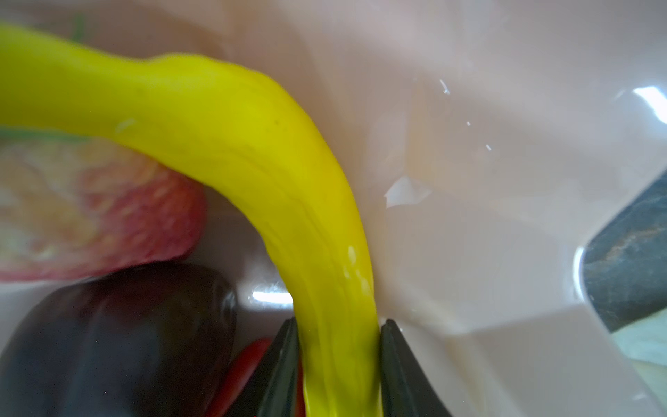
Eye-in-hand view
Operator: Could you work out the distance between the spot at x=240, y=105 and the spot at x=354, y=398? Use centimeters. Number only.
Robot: 9.3
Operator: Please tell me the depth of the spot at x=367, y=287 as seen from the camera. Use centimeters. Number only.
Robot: 8.1
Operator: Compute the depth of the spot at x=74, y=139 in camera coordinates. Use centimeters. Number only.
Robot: 5.7
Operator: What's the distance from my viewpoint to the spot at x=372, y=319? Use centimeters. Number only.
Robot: 8.2
